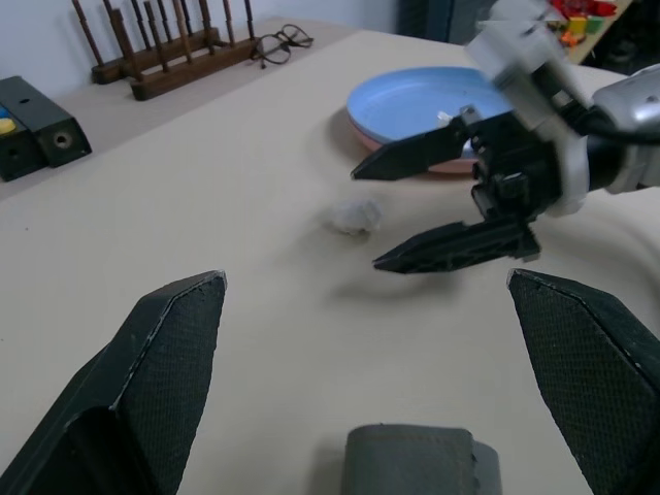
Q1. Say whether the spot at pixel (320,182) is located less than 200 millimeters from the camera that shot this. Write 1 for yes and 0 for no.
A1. 0

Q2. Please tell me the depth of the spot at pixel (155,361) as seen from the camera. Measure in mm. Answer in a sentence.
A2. It's about 66 millimeters away.

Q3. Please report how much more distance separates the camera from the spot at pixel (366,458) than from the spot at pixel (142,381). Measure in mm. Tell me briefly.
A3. Around 95 millimeters, I think.

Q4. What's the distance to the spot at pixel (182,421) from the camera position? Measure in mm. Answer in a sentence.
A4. The spot at pixel (182,421) sits about 73 millimeters away.

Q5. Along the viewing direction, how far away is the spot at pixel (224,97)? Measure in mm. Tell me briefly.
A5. 505 millimeters.

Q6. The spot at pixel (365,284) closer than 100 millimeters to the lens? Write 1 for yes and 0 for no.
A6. 0

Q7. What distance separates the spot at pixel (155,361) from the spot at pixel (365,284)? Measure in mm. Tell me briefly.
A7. Somewhere around 203 millimeters.

